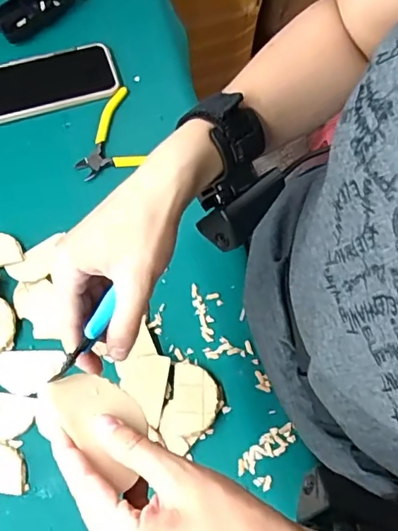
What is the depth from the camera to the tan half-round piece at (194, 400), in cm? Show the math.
Edge pixels: (201, 367), (184, 438)
Real size across the line of sight ~ 7.1 cm
Apparent size = sqrt((201 - 184)**2 + (438 - 367)**2) = 73 px
Focal length ~ 500 px
Depth = focal length * real size / apparent size = 500 * 7.1 / 73 = 48.6 cm
